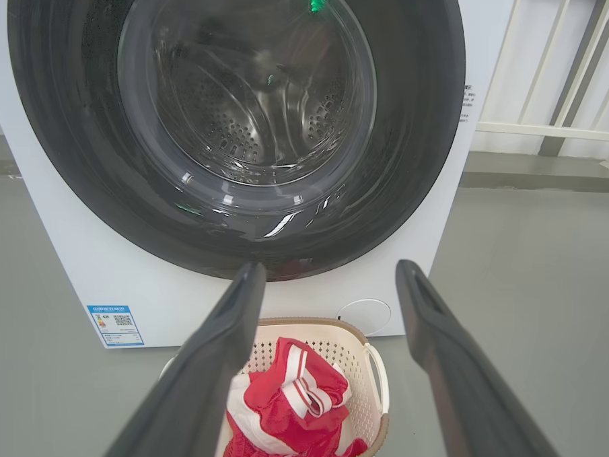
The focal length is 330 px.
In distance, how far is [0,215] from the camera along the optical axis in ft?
3.292

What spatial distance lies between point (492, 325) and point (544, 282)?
0.246 metres

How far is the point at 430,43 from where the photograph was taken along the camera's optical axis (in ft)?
1.028

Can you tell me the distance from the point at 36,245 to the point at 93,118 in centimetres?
72.1

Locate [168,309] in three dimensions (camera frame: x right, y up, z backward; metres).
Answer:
(-0.225, -0.136, -0.569)

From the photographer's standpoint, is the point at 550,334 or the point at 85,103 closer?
the point at 85,103

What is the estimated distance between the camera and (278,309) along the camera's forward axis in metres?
0.580

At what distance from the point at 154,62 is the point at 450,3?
0.317 meters

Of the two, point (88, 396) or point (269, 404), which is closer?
point (269, 404)

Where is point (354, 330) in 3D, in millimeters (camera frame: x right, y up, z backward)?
(77, -158, -508)

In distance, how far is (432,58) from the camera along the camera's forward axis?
0.321 meters

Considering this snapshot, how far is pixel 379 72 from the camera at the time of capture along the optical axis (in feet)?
1.136

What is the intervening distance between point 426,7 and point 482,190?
1047mm

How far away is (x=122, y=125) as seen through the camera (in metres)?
0.386

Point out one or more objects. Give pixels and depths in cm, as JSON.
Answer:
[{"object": "bare steel drum", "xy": [248, 117], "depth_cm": 42.0}]

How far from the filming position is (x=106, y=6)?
0.312 metres

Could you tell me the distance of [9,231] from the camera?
94.3cm

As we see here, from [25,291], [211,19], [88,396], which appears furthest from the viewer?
[25,291]
